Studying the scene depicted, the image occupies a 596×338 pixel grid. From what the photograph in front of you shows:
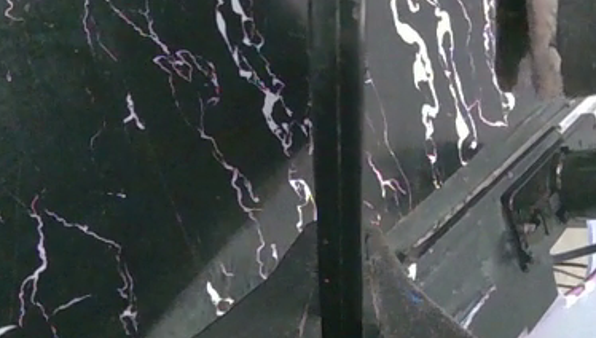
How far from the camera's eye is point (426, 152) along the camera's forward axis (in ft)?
1.53

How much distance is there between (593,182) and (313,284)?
1.684 ft

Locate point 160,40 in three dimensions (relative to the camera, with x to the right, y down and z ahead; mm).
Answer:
(-62, -59, 319)

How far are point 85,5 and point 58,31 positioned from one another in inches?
0.68

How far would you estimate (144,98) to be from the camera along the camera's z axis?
31.1 cm

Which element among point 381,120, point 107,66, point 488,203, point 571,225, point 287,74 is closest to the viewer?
point 107,66

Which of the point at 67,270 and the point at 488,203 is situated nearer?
the point at 67,270

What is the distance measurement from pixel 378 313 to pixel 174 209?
239 mm

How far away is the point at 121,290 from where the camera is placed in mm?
300

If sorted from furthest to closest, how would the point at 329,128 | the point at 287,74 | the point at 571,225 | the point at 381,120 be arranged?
the point at 571,225 > the point at 381,120 > the point at 287,74 > the point at 329,128

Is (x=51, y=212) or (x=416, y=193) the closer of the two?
(x=51, y=212)

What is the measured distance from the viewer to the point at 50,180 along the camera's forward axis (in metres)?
0.28

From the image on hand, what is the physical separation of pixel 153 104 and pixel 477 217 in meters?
0.28

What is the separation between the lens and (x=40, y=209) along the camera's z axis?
277 millimetres

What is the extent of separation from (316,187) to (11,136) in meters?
0.22

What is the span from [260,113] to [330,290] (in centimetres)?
27.6

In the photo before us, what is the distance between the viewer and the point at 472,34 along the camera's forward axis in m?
0.51

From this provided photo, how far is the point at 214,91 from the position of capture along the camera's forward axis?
1.115ft

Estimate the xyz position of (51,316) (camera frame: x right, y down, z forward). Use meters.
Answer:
(-0.096, 0.058, 0.279)

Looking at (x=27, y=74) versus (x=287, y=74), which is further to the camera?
(x=287, y=74)

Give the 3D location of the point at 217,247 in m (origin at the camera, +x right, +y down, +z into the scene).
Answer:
(-0.038, 0.038, 0.337)

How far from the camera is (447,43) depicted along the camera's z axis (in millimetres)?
489

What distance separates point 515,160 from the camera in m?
0.55
